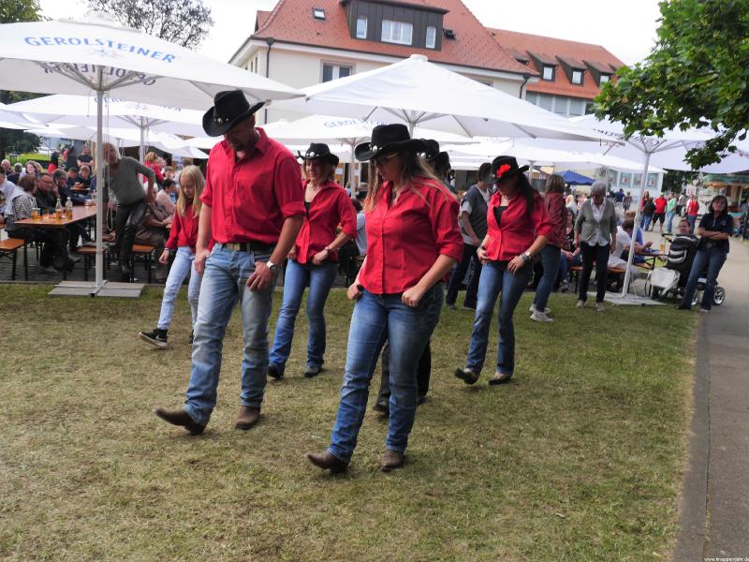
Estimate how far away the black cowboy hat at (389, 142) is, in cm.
290.8
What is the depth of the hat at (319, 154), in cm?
422.2
